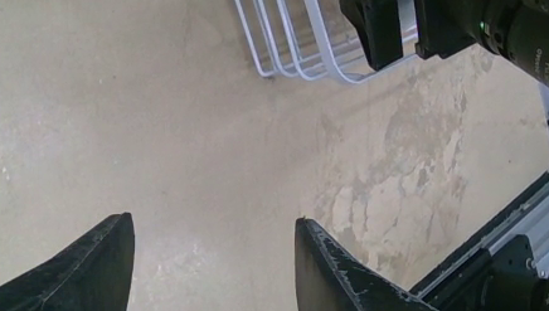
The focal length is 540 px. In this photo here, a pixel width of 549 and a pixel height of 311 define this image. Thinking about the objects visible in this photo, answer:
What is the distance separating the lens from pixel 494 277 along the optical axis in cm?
63.4

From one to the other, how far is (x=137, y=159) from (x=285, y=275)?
16.8cm

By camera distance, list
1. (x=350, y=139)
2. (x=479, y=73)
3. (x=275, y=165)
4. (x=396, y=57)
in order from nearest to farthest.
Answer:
(x=396, y=57) → (x=275, y=165) → (x=350, y=139) → (x=479, y=73)

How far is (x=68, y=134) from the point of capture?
35.8cm

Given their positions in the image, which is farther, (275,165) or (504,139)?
(504,139)

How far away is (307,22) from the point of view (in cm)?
49.3

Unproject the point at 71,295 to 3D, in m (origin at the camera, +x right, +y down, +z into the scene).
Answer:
(-0.034, 0.024, 0.090)

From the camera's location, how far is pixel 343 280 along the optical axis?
0.098 metres

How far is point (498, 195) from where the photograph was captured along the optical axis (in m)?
0.679

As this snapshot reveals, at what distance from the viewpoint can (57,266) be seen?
0.102 metres

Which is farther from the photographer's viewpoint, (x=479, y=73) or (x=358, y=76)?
(x=479, y=73)

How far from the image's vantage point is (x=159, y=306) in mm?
397

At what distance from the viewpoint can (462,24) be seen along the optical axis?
29.9 cm

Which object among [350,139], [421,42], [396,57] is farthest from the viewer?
[350,139]

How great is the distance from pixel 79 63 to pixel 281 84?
17.8 centimetres

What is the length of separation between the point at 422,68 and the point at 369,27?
11.23 inches

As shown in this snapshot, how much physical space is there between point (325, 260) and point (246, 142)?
1.126ft

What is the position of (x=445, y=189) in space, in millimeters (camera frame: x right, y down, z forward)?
(187, 37, 613)

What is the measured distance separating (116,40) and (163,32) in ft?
0.127

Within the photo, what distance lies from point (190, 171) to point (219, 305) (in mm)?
108

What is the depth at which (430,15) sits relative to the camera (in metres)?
0.310

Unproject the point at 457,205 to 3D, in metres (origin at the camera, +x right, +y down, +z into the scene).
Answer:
(0.205, 0.056, 0.627)

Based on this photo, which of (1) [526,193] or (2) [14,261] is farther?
(1) [526,193]
